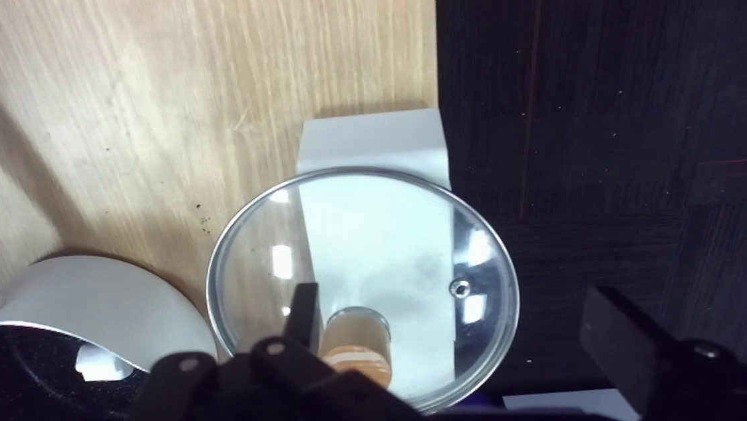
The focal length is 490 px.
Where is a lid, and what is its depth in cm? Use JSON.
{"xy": [362, 230], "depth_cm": 24.5}
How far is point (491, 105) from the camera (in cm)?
96.0
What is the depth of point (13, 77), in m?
0.289
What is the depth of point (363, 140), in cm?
24.9
